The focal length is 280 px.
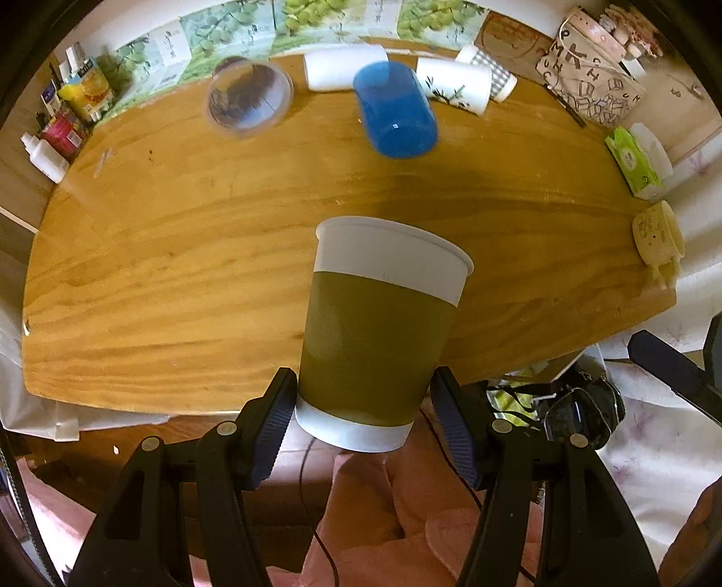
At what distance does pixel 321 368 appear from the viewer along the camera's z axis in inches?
3.67

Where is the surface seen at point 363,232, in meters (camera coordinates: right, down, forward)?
(0.001, -0.022, 0.088)

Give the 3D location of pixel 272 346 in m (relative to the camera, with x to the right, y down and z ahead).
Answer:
(-0.067, 0.034, 0.201)

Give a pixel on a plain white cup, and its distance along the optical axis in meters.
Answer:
[344,67], 0.214 meters

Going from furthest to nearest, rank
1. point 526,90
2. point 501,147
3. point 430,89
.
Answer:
point 526,90
point 501,147
point 430,89

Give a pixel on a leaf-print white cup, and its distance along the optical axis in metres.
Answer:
(453,86), 0.225 metres

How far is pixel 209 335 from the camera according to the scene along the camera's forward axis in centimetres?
19.7

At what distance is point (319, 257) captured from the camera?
0.329 feet

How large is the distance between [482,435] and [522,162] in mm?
324

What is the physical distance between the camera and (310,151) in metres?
0.236

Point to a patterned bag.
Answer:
(595,86)

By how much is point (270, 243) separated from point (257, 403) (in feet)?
0.520

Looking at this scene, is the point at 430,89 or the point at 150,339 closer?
the point at 150,339

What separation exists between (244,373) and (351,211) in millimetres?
158

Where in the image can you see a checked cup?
(489, 72)

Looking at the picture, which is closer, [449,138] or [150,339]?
[150,339]

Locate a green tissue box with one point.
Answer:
(634, 163)

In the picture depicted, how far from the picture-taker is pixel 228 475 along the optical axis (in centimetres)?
5.4

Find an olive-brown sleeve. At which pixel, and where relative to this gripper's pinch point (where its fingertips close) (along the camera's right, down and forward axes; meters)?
[379,329], offset (0.006, -0.026, -0.043)

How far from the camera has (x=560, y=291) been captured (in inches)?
9.18

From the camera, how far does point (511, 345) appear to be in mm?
218

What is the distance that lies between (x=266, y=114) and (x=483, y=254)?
260 millimetres

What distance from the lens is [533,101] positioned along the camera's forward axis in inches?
11.85
